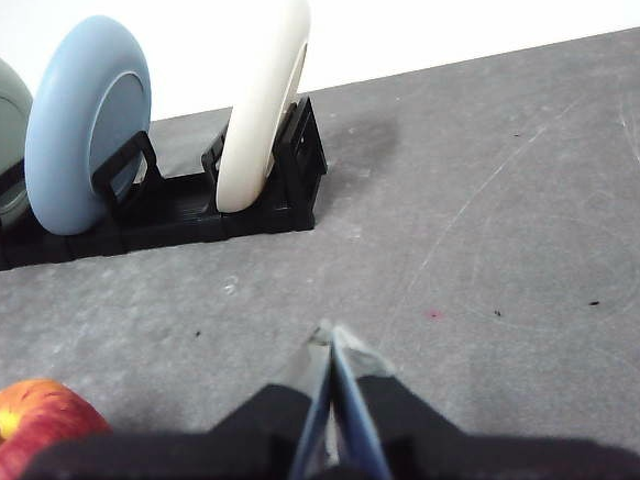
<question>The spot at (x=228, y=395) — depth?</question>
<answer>28.8 cm</answer>
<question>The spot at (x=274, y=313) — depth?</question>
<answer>34.0 cm</answer>
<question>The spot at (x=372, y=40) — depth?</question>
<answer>70.9 cm</answer>
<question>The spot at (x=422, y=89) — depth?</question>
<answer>64.4 cm</answer>
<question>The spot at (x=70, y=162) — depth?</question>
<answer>39.2 cm</answer>
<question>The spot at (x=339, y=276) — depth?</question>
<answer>35.7 cm</answer>
